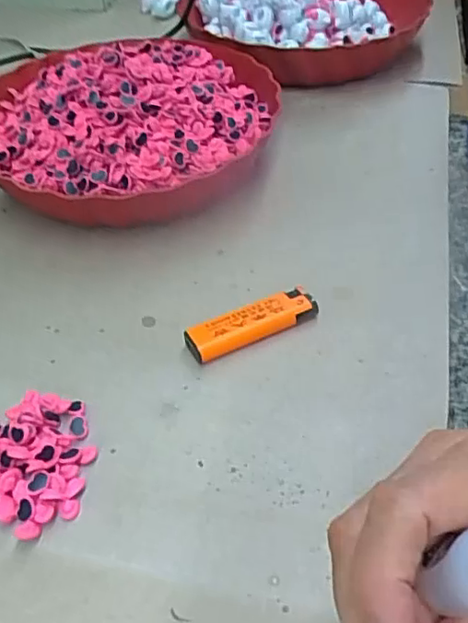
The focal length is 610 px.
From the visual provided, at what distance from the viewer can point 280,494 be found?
11.56 inches

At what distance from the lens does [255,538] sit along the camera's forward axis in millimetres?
275

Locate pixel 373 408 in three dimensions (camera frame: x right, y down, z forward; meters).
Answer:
(0.076, 0.052, 0.327)

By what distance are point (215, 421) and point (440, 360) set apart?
0.134 metres

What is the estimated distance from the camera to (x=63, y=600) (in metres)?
0.260

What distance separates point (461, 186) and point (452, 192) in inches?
0.46

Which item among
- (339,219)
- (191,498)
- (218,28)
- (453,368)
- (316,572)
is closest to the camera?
(316,572)

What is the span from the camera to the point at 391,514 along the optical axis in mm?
169

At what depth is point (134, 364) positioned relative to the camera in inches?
14.14

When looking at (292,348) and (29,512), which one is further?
(292,348)

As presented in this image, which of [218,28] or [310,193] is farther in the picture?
[218,28]

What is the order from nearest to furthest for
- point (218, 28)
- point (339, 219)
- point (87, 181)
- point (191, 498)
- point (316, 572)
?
point (316, 572), point (191, 498), point (87, 181), point (339, 219), point (218, 28)

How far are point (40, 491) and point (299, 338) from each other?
0.166 m

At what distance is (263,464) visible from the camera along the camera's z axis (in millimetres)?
306

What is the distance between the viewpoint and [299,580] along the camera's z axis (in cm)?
25.7

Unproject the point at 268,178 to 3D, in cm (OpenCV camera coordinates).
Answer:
(2.7, -10.5, 47.9)

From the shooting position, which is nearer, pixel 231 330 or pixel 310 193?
pixel 231 330

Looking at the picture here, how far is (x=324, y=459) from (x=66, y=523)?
129 millimetres

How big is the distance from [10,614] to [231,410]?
14.0cm

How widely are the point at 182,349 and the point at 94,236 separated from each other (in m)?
0.130

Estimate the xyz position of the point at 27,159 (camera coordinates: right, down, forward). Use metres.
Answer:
(-0.151, -0.111, 0.444)

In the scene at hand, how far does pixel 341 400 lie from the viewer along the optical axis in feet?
1.085

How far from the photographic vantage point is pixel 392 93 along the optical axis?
56.1 centimetres
